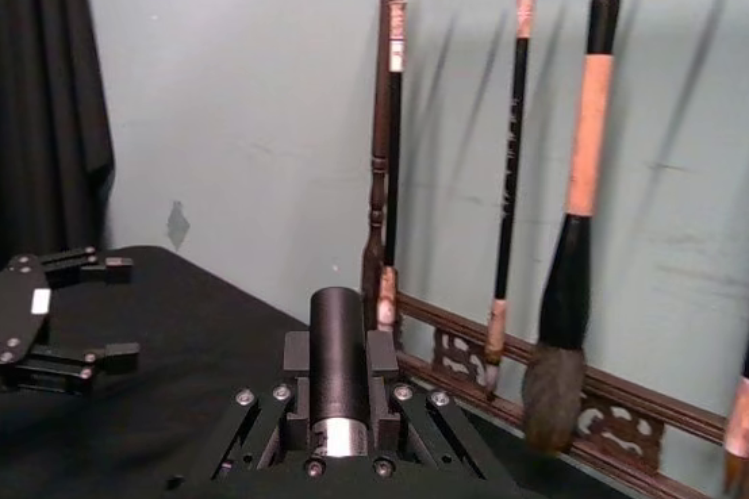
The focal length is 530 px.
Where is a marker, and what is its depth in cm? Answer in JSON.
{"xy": [340, 357], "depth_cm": 14.8}
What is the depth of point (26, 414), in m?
0.419
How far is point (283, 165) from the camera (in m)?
0.581
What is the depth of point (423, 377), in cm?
38.1
